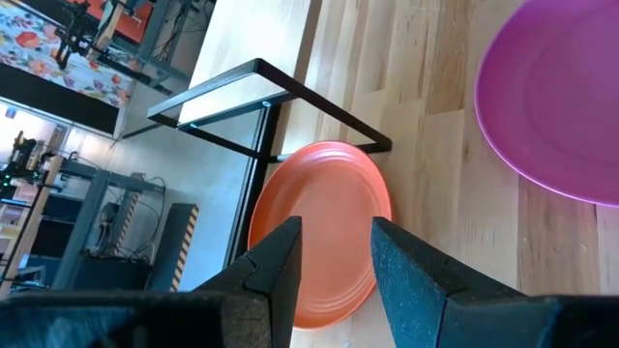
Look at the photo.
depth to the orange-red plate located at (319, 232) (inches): 14
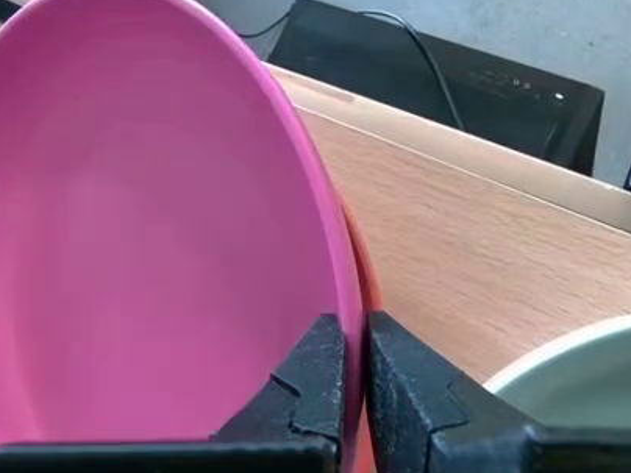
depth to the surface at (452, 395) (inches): 3
